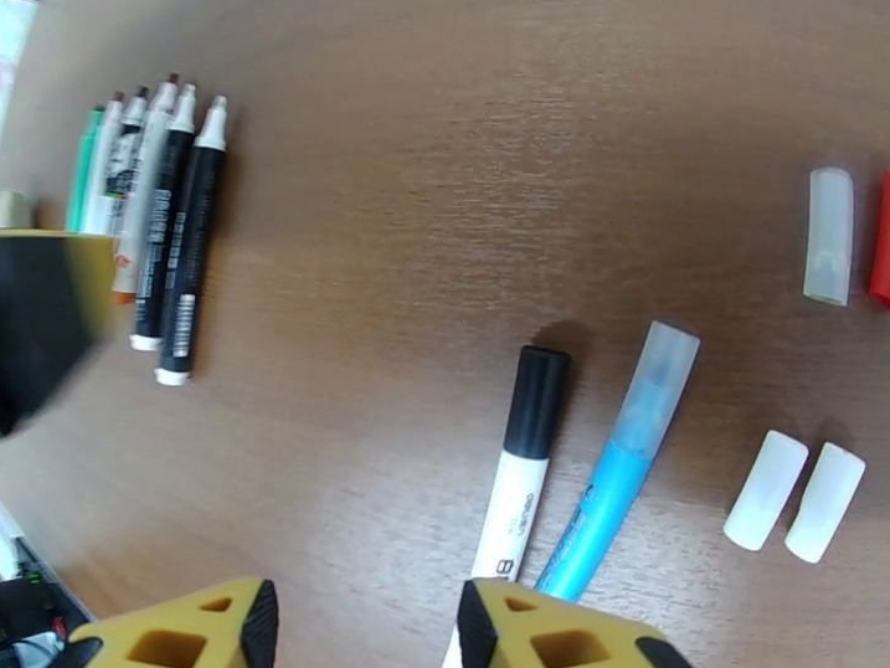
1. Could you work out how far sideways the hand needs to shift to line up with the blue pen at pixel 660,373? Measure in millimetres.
right 73 mm
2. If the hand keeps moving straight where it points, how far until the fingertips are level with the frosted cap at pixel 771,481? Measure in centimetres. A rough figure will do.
approximately 2 cm
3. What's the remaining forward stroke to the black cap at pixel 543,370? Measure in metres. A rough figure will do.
approximately 0.06 m
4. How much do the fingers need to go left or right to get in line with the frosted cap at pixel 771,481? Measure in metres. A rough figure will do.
right 0.10 m
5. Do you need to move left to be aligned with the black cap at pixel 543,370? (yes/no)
no
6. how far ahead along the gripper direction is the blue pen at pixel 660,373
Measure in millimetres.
approximately 49 mm
